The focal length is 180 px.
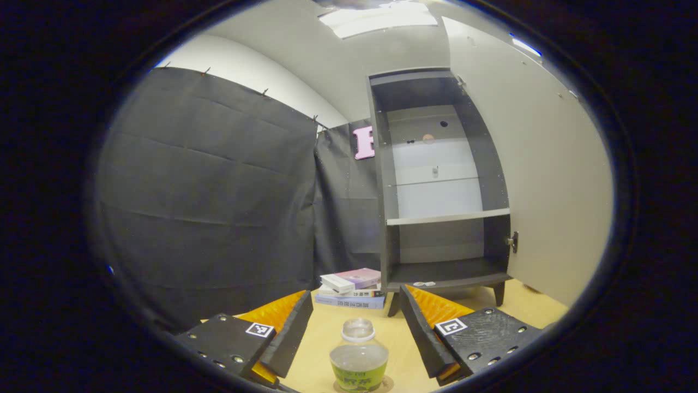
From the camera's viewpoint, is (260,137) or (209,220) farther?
(260,137)

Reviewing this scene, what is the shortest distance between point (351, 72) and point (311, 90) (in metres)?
0.701

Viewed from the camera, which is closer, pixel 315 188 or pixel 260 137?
pixel 260 137

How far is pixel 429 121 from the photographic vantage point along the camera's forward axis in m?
0.751

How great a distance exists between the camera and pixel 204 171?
683 millimetres

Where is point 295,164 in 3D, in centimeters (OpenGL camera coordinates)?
(-39.4, 28.7, -123.5)

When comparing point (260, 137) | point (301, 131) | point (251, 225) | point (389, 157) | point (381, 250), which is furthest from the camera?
point (301, 131)

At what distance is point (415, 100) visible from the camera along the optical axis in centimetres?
70.2

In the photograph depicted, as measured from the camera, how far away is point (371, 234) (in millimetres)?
1054

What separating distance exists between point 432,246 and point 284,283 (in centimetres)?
88.7

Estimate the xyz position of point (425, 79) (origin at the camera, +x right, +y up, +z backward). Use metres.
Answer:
(0.320, 0.559, -0.511)

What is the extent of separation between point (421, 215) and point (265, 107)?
1.326m

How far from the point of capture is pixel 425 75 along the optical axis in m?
0.498

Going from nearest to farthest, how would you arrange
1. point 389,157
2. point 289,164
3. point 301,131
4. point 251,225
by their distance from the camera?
point 389,157 < point 251,225 < point 289,164 < point 301,131

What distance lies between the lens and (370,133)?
1.322m

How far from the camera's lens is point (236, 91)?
0.828 metres

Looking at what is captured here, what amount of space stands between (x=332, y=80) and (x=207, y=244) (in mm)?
2655

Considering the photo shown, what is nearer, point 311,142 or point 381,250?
point 381,250

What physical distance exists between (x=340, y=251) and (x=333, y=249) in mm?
56

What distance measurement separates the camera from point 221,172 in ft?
2.519

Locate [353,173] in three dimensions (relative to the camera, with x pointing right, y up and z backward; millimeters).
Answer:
(33, 206, -1266)

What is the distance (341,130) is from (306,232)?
1.037 m

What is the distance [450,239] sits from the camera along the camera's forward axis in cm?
62.8
